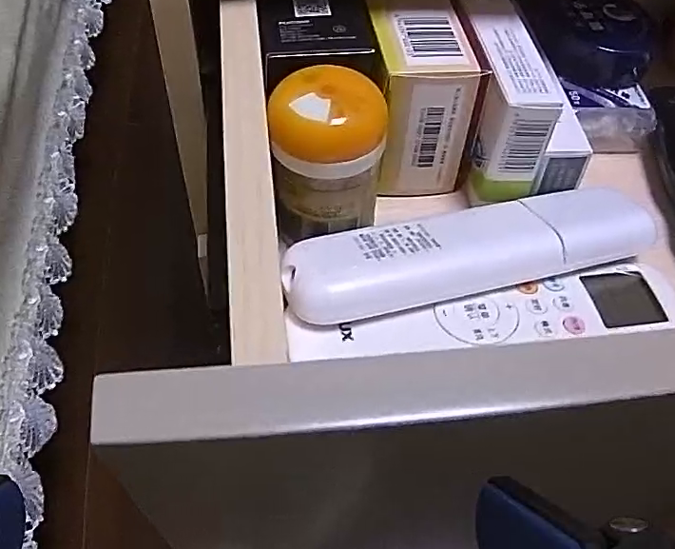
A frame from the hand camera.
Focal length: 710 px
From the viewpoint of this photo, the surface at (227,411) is 119 mm away.
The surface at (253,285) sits 194 mm from the camera.
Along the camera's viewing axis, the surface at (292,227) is 262 mm out.
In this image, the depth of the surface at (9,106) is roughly 429 mm.
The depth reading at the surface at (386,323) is 243 mm.
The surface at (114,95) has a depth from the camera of 830 mm.
